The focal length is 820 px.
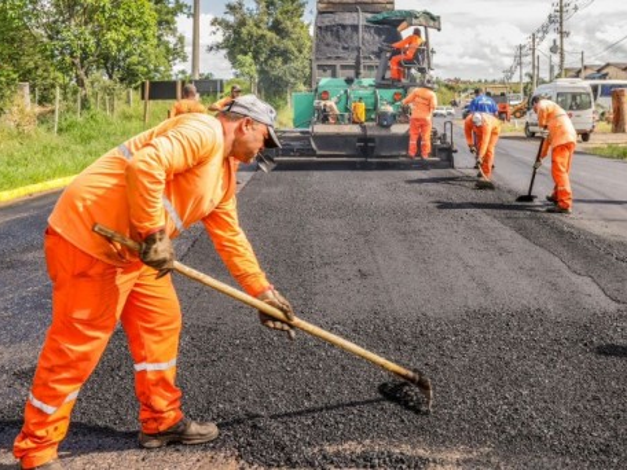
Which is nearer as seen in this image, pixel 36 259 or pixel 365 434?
pixel 365 434

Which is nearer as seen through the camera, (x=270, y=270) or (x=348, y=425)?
(x=348, y=425)

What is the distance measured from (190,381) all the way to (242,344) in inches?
25.4

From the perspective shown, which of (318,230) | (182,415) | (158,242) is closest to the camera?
(158,242)

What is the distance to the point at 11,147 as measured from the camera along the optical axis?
1547cm

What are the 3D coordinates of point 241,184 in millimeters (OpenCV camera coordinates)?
(-1128, -784, 12803)

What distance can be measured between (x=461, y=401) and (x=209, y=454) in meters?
1.24

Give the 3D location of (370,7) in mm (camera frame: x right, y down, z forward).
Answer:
(1130, -4510, 16287)

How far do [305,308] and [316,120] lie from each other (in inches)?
387

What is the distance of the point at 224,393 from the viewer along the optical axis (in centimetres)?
394

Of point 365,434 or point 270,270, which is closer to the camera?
point 365,434

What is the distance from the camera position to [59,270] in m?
2.99

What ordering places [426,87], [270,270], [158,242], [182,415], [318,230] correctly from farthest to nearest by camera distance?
1. [426,87]
2. [318,230]
3. [270,270]
4. [182,415]
5. [158,242]

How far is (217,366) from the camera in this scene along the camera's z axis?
4.32 metres

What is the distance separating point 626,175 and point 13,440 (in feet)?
46.4

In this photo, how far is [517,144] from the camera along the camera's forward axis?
1066 inches

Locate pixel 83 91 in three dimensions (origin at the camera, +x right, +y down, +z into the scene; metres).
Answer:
(-7.16, -4.46, 25.38)

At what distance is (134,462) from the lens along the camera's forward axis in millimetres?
3248

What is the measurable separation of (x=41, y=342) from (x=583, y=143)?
26.2m

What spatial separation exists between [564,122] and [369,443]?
7.58 m

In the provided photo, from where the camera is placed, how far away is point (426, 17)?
15.1 metres

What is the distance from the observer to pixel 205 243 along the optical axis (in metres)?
7.79

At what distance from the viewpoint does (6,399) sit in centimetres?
387
